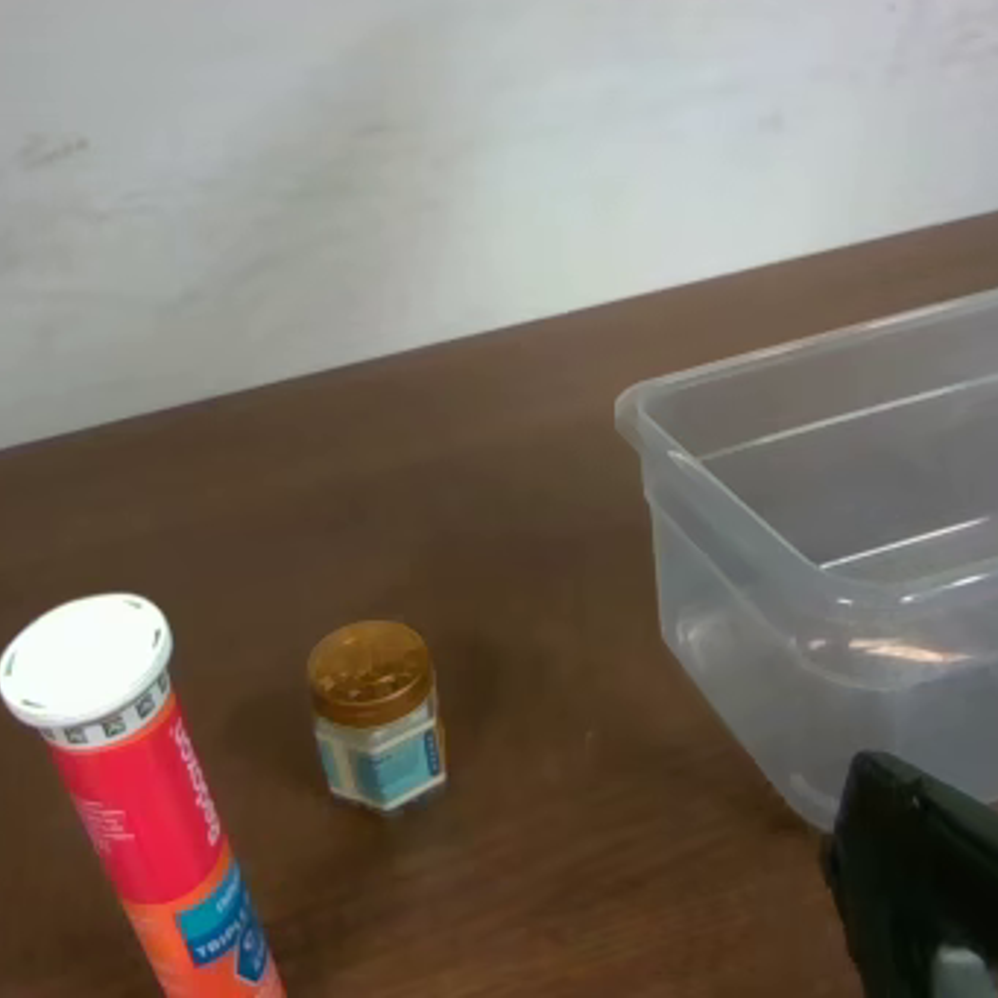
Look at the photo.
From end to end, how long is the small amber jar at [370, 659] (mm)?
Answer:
60 millimetres
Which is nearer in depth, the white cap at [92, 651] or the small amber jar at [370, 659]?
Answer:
The white cap
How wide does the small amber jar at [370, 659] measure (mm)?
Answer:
37 millimetres
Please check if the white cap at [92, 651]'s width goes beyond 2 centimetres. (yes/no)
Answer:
Yes
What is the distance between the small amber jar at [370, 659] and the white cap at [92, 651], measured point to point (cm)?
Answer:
12.9 centimetres
